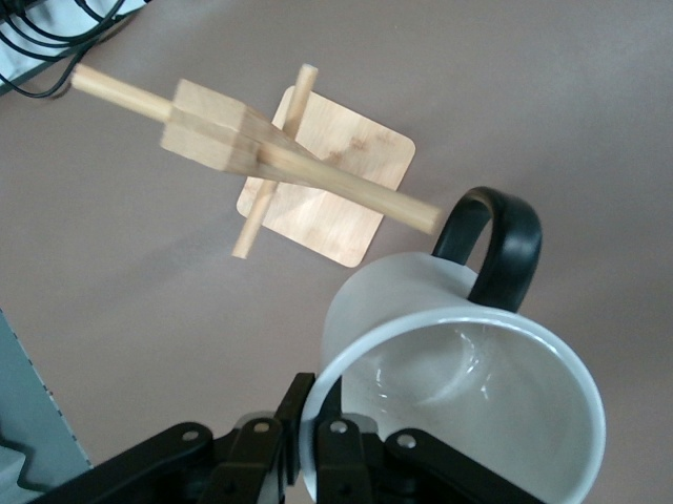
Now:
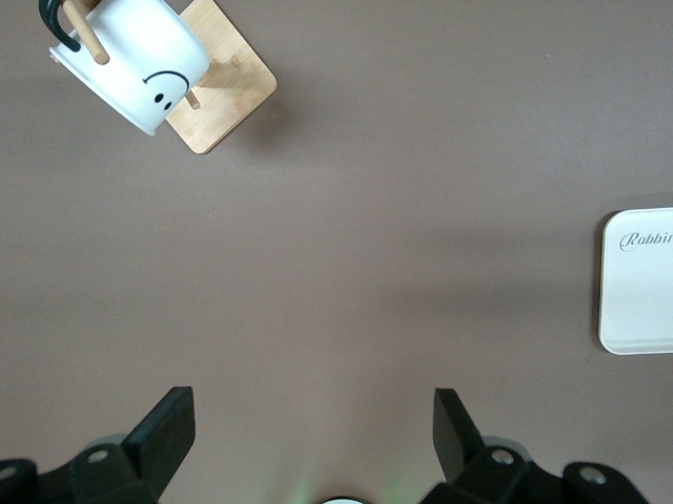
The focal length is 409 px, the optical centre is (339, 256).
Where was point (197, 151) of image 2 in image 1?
[352, 265]
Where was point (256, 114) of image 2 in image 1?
[403, 191]
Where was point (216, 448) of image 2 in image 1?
out of view
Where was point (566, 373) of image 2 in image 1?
out of view
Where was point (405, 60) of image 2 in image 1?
[558, 45]
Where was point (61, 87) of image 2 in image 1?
[172, 262]
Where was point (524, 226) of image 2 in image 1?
out of view
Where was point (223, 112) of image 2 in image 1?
[366, 207]
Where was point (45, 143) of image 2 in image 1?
[177, 329]
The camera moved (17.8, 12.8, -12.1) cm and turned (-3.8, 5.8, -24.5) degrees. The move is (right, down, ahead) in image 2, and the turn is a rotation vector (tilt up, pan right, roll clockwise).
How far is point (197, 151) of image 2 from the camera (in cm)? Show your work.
In image 1: (352, 265)
Lens distortion: small
With the camera's turn undone = (352, 265) rotated by (3.8, -5.8, 24.5) degrees = (313, 234)
Disparity in x = 313 - 197 = 116 px
Pixels from centre = 313 - 339 = -26 px
Depth = (focal length * move right - pixels from centre * move ahead) / disparity = (409 * 17.8 - (-26) * (-12.1)) / 116 = (7280.2 - 314.6) / 116 = 6965.6 / 116 = 60.0 cm
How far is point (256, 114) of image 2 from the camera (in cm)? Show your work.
In image 1: (403, 191)
Lens distortion: small
With the camera's turn undone = (403, 191) rotated by (3.8, -5.8, 24.5) degrees = (390, 189)
Disparity in x = 390 - 256 = 134 px
Pixels from centre = 390 - 339 = 51 px
Depth = (focal length * move right - pixels from centre * move ahead) / disparity = (409 * 17.8 - 51 * (-12.1)) / 134 = (7280.2 - (-617.1)) / 134 = 7897.3 / 134 = 58.9 cm
